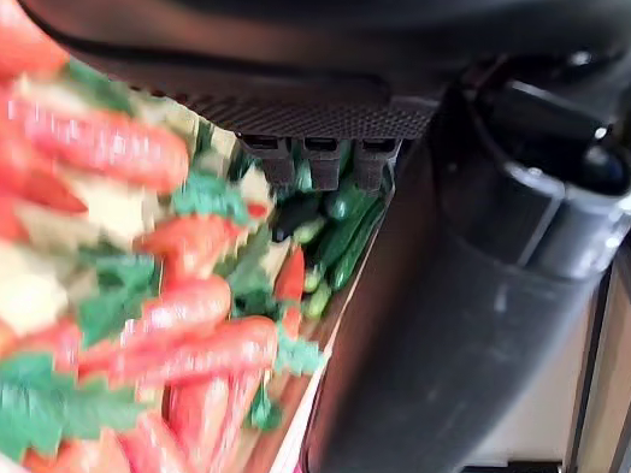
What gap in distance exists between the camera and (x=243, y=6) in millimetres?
45

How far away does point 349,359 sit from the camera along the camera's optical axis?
67 millimetres

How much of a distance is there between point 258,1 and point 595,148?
4.9 centimetres

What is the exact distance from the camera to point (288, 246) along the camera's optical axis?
0.411 m

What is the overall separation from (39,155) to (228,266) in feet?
0.462

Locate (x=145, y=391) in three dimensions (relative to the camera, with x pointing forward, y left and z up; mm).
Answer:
(214, 92, -85)

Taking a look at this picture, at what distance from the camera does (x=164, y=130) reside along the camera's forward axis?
0.257 m

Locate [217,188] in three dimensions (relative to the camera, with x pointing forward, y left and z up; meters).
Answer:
(0.287, 0.073, 0.037)

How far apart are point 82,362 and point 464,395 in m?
0.198

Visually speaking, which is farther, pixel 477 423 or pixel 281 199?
pixel 281 199

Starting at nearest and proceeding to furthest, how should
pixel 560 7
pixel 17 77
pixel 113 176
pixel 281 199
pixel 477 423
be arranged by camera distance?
1. pixel 560 7
2. pixel 477 423
3. pixel 17 77
4. pixel 113 176
5. pixel 281 199

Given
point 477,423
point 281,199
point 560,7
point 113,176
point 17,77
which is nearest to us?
point 560,7

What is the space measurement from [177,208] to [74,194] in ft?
0.227

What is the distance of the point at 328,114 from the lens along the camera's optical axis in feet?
0.233

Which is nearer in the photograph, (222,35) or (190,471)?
(222,35)

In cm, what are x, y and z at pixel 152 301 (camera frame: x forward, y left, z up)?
(23.2, 9.6, -3.9)

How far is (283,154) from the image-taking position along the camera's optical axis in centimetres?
12.1

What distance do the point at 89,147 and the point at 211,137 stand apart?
11.9 centimetres

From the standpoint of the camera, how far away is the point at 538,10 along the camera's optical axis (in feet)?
0.131

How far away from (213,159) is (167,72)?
266mm

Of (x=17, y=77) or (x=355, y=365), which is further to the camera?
(x=17, y=77)

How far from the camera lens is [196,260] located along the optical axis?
26.3 centimetres

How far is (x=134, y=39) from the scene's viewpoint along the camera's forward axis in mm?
53
